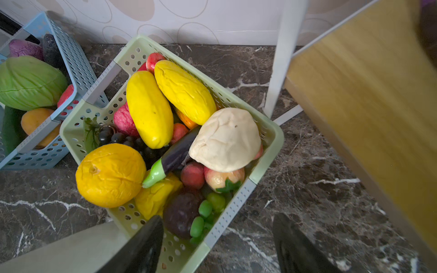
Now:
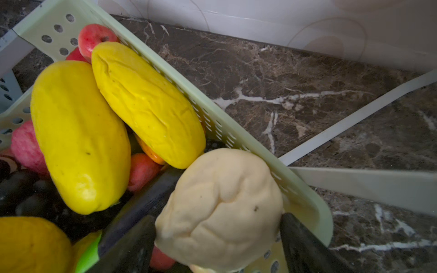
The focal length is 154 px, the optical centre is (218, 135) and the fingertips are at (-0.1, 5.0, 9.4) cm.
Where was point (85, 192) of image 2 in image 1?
[154, 134]
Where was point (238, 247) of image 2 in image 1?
[228, 145]
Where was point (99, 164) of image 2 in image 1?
[160, 118]
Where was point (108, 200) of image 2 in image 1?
[164, 140]
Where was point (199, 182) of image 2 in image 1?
[210, 121]
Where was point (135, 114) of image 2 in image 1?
[177, 93]
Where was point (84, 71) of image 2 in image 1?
[150, 75]
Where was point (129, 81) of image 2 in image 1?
[174, 77]
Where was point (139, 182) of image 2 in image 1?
[177, 138]
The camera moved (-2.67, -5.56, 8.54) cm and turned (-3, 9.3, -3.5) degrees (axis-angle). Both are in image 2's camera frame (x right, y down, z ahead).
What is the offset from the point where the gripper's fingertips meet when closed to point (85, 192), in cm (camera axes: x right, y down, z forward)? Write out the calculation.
Same point in image 1: (154, 134)
Lens distortion: small
Corrected for the turn = (154, 134) rotated by (3, -9.3, 3.5) degrees = (123, 120)
Disparity in y = 120 - 192 = -72 px
Pixels from centre = 120 - 135 = -15 px
Depth = (focal length * move down - pixels from centre * move ahead) / disparity = (154 * (-5.56) - (-15) * 8.54) / (-72) = (-856.24 - (-128.1)) / (-72) = -728.14 / (-72) = 10.1 cm
Right of the camera: about -8.8 cm
Down from the camera: about 3.6 cm
Offset = (right, down, depth) - fingertips = (-8.8, 3.6, 10.1) - (-0.1, 5.0, 9.4) = (-8.7, -1.4, 0.7) cm
Would the fingertips close on that exact spot? no
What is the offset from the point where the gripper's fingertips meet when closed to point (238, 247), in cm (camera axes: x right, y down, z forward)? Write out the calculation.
Same point in image 1: (228, 145)
Lens distortion: small
Corrected for the turn = (228, 145) rotated by (3, -9.3, 3.5) degrees = (203, 137)
Disparity in y = 137 - 247 = -110 px
Pixels from centre = 137 - 135 = 2 px
Depth = (focal length * move down - pixels from centre * move ahead) / disparity = (154 * (-5.56) - 2 * 8.54) / (-110) = (-856.24 - 17.08) / (-110) = -873.32 / (-110) = 7.9 cm
Right of the camera: about 1.0 cm
Down from the camera: about 5.5 cm
Offset = (right, down, depth) - fingertips = (1.0, 5.5, 7.9) - (-0.1, 5.0, 9.4) = (1.1, 0.5, -1.5) cm
Would the fingertips close on that exact spot? yes
